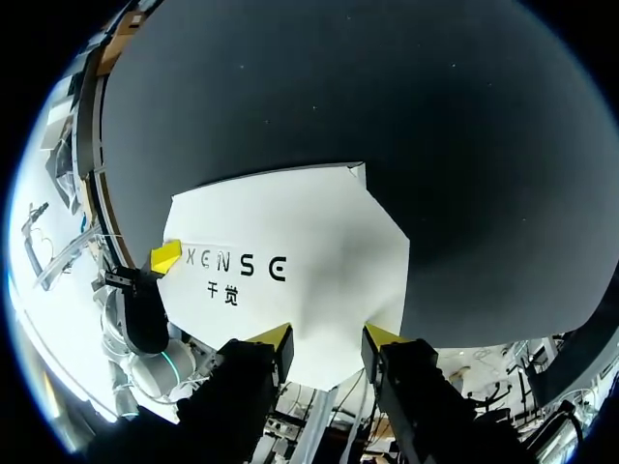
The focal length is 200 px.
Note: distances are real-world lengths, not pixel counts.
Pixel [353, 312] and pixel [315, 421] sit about 87 centimetres from each other.
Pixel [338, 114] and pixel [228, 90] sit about 12 centimetres from each other.
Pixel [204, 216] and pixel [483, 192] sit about 24 centimetres from each other.
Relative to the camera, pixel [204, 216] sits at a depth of 17 centimetres.
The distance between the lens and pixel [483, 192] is 12 centimetres.
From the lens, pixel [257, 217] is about 14 centimetres away.
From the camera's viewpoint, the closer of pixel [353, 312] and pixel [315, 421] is pixel [353, 312].
